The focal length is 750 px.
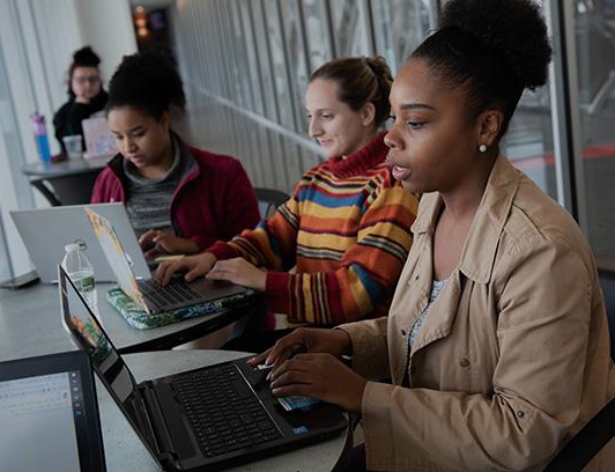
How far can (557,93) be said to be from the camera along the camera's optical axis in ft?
9.84

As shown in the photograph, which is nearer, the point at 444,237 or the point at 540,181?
the point at 444,237

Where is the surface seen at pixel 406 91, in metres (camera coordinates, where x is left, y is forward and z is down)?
(-0.16, 1.21, -0.23)

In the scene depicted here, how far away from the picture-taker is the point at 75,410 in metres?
0.86

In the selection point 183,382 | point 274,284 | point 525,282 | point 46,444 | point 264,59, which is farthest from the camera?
point 264,59

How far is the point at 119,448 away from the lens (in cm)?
110

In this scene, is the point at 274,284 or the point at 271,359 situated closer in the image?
the point at 271,359

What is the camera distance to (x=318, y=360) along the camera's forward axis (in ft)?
3.84

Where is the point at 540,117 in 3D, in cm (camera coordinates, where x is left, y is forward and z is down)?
(-109, 353, -56)

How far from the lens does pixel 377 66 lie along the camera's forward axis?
82.1 inches

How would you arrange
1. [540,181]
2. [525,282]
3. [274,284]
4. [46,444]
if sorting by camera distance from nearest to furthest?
[46,444], [525,282], [274,284], [540,181]

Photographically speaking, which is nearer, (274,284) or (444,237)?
(444,237)

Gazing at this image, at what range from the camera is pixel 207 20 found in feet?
54.3

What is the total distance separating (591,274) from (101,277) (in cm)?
131

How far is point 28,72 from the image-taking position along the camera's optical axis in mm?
5591

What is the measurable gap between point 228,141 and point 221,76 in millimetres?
5983

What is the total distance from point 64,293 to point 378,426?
51cm

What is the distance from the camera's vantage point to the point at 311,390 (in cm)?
114

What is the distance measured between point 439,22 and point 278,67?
849 cm

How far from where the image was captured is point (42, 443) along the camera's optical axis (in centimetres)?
86

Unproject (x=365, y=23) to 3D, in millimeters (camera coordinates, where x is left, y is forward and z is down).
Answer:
(-393, 5042, -1428)

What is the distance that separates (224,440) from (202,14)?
17.2 meters

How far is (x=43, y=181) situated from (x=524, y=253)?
3.59m
